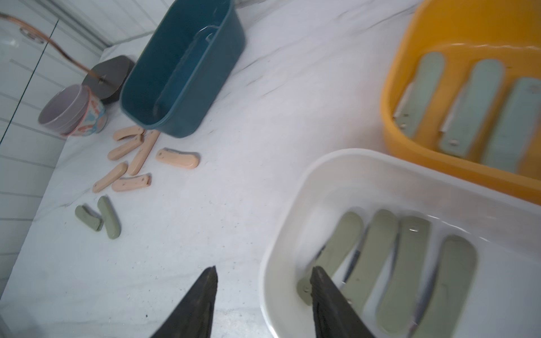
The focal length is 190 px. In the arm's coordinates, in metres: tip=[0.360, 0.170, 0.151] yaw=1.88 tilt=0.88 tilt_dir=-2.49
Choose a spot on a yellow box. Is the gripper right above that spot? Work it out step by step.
Yellow box: pixel (472, 29)
Where the gripper would land: (308, 259)
Gap right in the image ≈ 0.181 m
Gap up in the image ≈ 0.202 m
Image right, in the arm's axes = (cos(yaw), sin(yaw)) = (cos(1.88), sin(1.88)) = (-0.304, 0.953)
Image up, in the arm's axes = (-sin(yaw), cos(yaw)) = (-0.953, -0.304)
Move = gap right × image right + gap up × image up = 0.181 × (-0.304, 0.953) + 0.202 × (-0.953, -0.304) = (-0.248, 0.111) m
Goal = tip + move = (0.360, 0.170) + (-0.248, 0.111) = (0.112, 0.281) m
Length of the move = √((-0.248)² + 0.111²) = 0.272 m
Lined up (within 0.02 m)? 0.272 ≥ 0.02, so no
